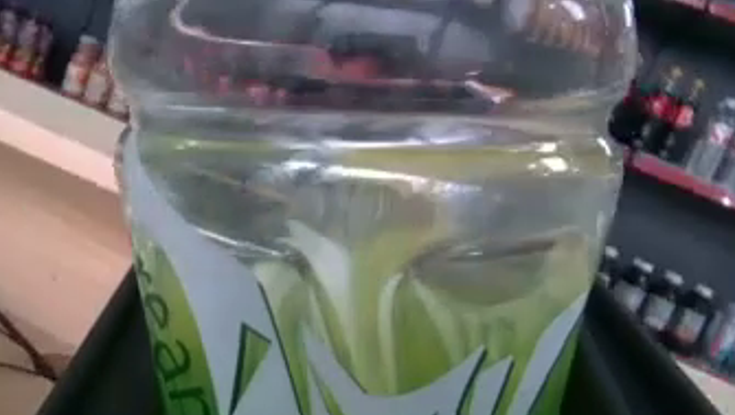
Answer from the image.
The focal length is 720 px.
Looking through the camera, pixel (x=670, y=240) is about one hundred eighty-seven centimetres away.
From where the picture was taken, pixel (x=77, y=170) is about forty-one centimetres away.
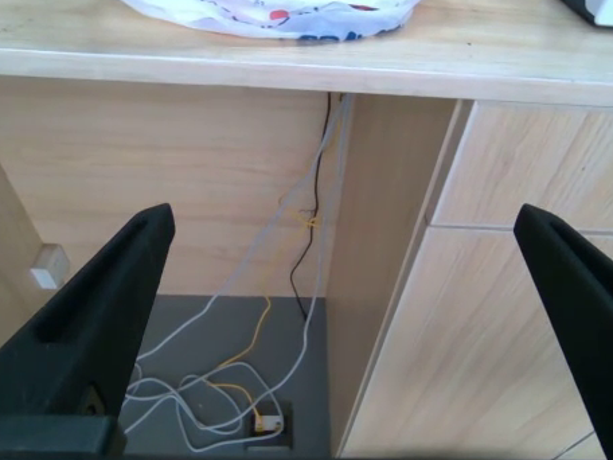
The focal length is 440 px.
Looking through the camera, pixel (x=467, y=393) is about sixty-four centimetres away.
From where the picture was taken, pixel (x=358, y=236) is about seventy-four centimetres away.
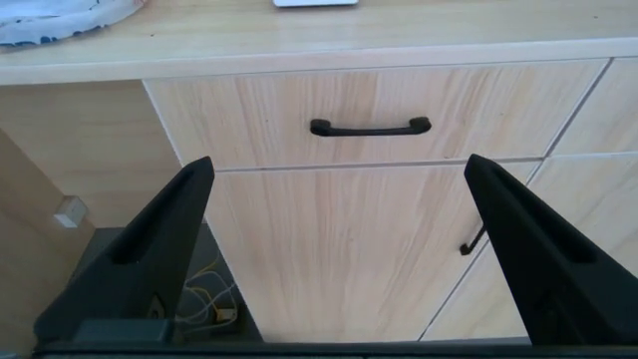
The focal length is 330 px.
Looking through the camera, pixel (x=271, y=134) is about thirty-six centimetres away.
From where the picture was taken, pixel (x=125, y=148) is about ninety-nine centimetres away.
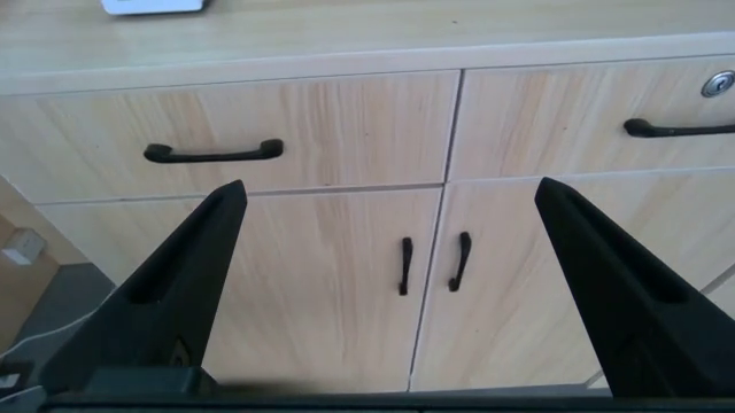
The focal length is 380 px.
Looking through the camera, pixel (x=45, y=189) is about forty centimetres away.
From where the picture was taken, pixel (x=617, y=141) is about forty centimetres away.
